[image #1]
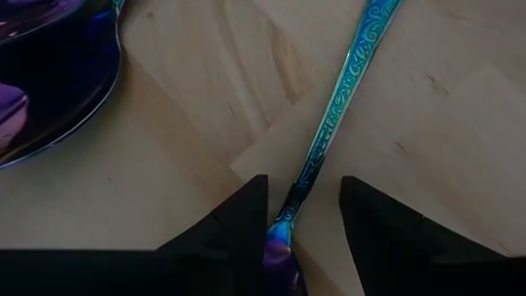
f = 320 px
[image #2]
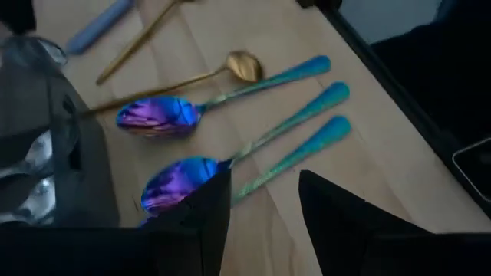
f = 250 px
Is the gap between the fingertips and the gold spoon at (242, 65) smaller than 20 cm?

Yes

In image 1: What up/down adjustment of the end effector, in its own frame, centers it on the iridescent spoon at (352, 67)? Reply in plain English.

I'd say 4.3 cm up.

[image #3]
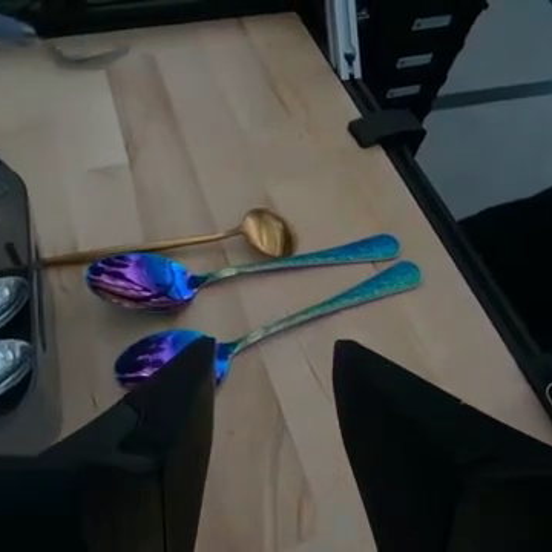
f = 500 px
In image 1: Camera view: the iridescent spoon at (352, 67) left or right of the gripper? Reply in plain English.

Right, as far as I can tell.

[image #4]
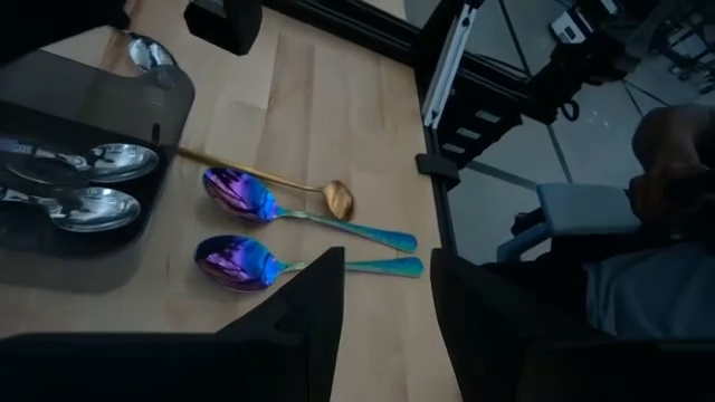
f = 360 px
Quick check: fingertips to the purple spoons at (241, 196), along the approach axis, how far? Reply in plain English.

16.3 cm.

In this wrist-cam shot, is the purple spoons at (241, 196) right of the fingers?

No

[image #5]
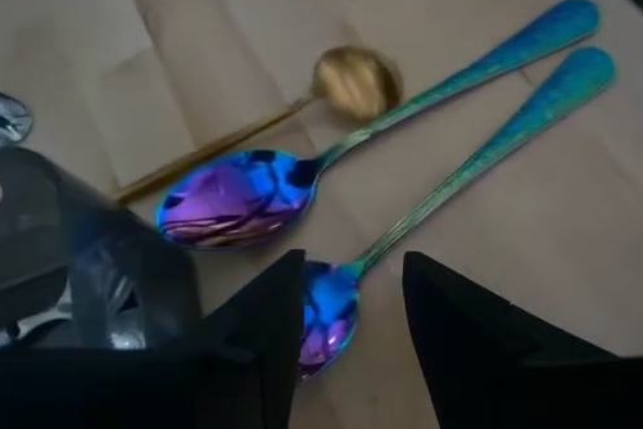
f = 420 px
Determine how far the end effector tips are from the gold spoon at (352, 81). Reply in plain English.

I estimate 10.1 cm.

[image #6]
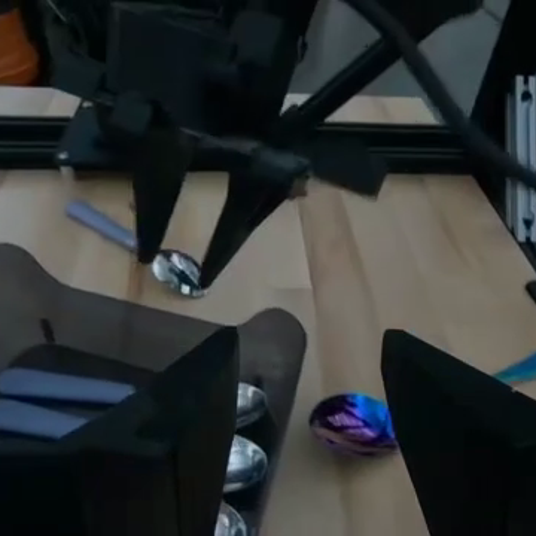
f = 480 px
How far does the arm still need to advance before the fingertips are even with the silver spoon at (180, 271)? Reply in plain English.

Estimated 25.3 cm.

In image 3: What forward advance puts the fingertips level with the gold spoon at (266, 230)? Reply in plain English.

Approximately 22.1 cm.

